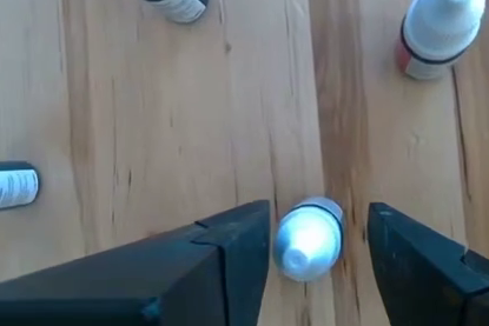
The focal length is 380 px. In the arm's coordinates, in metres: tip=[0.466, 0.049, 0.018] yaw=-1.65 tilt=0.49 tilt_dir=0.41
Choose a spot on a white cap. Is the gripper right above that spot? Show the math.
White cap: pixel (310, 231)
Where the gripper would land: (324, 216)
Error right in the picture ≈ -0.002 m
Error up in the picture ≈ -0.003 m
Picture right, in the arm's axes = (cos(yaw), sin(yaw)) = (cos(-1.65), sin(-1.65)) = (-0.079, -0.997)
Picture up, in the arm's axes = (-sin(yaw), cos(yaw)) = (0.997, -0.079)
Move = error right · picture right + error up · picture up = -0.002 · (-0.079, -0.997) + (-0.003) · (0.997, -0.079) = (-0.003, 0.002) m
Target = tip + move = (0.466, 0.049) + (-0.003, 0.002) = (0.463, 0.051) m
Length of the move = √((-0.003)² + 0.002²) = 0.004 m
Lined up (within 0.02 m)? 0.004 < 0.02, so yes
